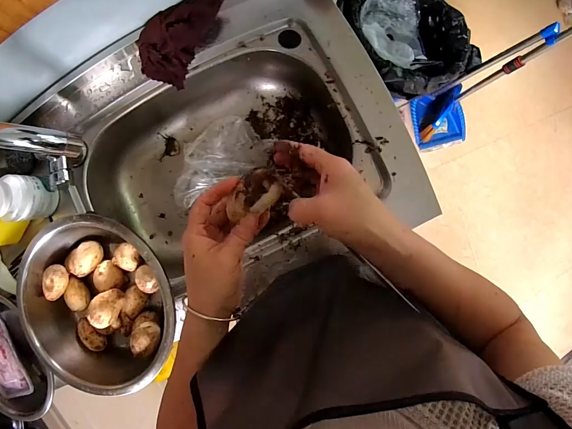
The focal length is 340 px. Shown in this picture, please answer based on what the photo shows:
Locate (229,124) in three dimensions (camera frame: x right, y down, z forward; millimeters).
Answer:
(-104, -170, 622)

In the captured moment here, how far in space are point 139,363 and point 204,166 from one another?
0.355 metres

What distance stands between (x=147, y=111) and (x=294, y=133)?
0.307 meters

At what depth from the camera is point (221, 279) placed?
11.81 inches

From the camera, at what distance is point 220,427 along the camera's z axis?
219 mm

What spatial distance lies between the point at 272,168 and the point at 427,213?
341 mm

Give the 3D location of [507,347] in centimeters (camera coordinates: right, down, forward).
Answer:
(21.0, 11.6, 25.0)

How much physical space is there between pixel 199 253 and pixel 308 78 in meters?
0.488

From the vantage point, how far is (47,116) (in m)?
0.489

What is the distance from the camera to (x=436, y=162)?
4.244ft

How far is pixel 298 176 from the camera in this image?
0.332 m

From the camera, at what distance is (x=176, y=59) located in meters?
0.499

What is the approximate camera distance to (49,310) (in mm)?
458

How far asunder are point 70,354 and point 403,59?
1106mm

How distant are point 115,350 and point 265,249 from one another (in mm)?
308

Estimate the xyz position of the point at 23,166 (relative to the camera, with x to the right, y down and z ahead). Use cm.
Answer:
(-45.6, -9.9, 46.3)

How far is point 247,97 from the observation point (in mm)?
675

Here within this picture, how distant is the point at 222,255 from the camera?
0.989 ft
